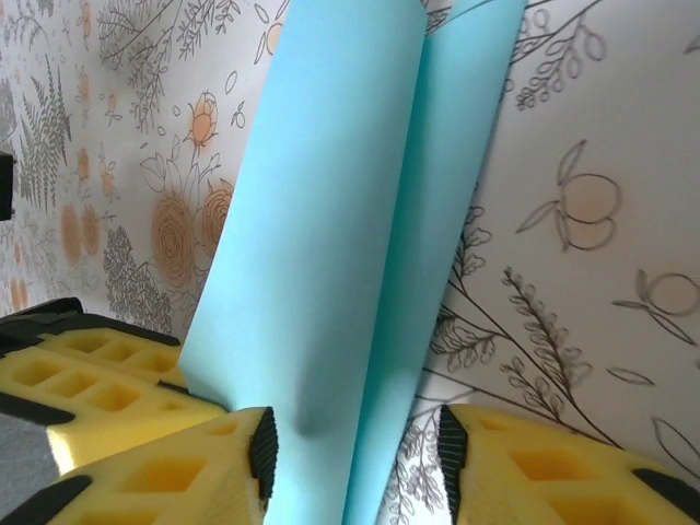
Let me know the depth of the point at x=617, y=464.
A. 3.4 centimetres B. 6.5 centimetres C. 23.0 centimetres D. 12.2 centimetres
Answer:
B
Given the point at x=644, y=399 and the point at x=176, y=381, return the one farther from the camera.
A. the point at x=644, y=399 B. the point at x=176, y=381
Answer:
B
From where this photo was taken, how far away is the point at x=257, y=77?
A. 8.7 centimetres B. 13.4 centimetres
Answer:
B
